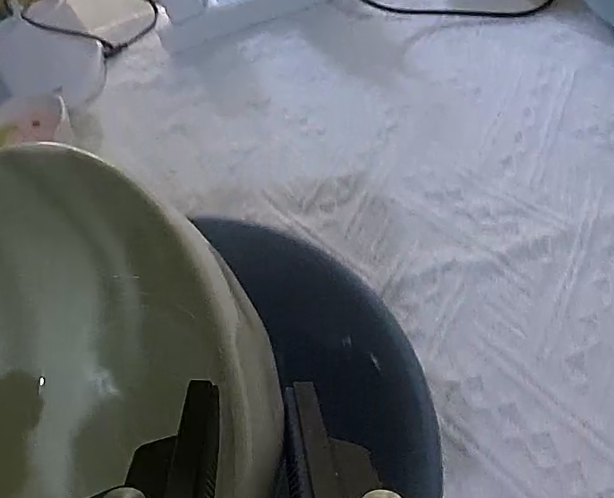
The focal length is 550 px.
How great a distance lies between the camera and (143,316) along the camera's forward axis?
0.141 meters

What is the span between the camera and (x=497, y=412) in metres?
0.186

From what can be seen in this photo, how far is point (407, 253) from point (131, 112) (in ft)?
0.780

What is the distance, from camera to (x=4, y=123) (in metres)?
0.333

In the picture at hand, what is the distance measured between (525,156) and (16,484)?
249mm

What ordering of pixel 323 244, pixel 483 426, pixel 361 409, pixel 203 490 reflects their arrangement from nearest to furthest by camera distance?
pixel 203 490, pixel 361 409, pixel 483 426, pixel 323 244

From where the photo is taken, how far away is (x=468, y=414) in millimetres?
189

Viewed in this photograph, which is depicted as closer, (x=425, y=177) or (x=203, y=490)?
(x=203, y=490)

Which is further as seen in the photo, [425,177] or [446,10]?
[446,10]

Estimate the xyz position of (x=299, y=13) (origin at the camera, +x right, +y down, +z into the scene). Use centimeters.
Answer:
(-0.3, -17.6, 38.6)

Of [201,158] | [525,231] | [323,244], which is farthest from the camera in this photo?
[201,158]

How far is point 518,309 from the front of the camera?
0.207m

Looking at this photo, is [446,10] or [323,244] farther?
[446,10]

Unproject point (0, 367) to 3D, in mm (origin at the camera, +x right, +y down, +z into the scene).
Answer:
(-89, 35, 140)

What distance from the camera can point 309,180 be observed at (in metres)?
0.282

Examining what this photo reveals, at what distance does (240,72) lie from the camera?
36.0 centimetres

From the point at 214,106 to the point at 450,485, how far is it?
26.8 cm

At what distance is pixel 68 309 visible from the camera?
14.2 cm

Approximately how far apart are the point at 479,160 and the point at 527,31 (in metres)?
0.116

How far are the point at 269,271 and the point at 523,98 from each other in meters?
0.194

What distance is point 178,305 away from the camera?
13.5 centimetres

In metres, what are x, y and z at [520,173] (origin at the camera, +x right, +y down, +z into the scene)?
(0.101, -0.035, 0.245)

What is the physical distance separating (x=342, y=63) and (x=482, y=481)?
258mm
